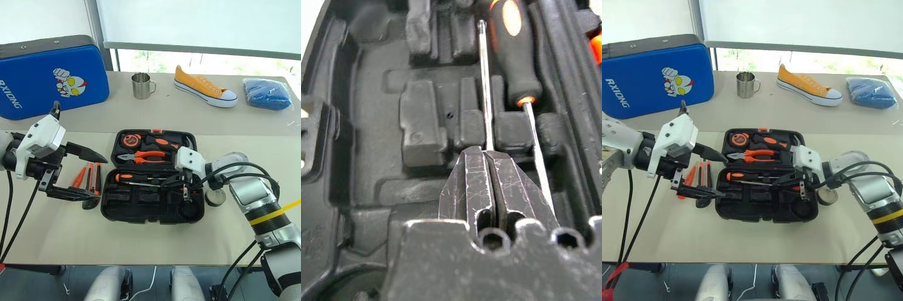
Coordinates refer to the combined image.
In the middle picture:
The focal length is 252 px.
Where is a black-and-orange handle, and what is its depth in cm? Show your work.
Position in the image: (511, 44)
Edges: (496, 55), (532, 48)
Size in the image = √((532 - 496)² + (55 - 48)²) = 37 px
True size ≈ 2.1 cm
Depth = focal length · true size / size in the image = 252 · 2.1 / 37 = 14.3 cm
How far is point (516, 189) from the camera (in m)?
0.068
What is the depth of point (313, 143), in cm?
11.3
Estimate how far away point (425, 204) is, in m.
0.116
